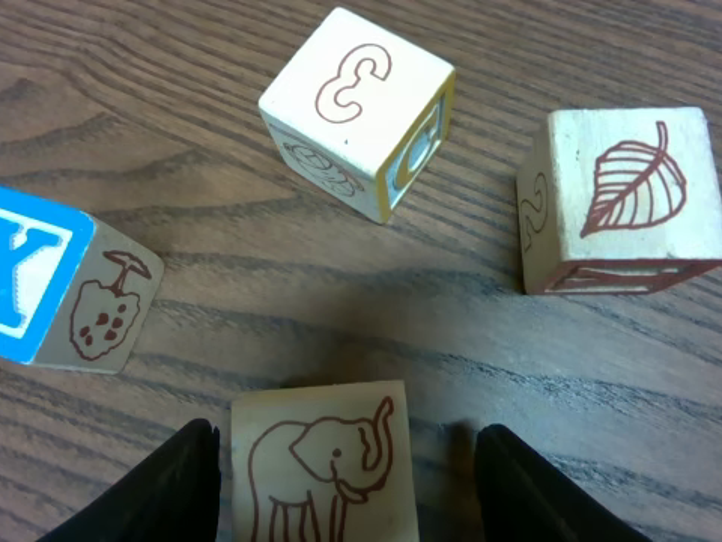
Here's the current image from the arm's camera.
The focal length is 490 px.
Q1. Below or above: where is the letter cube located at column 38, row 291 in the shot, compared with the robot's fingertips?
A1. above

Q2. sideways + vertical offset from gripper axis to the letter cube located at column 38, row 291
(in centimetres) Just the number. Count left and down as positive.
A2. +6, -3

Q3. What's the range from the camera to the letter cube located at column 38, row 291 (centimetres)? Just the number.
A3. 9

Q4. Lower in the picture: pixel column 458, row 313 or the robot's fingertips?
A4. the robot's fingertips

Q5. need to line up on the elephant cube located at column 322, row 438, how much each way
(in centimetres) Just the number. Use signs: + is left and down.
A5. +1, -1

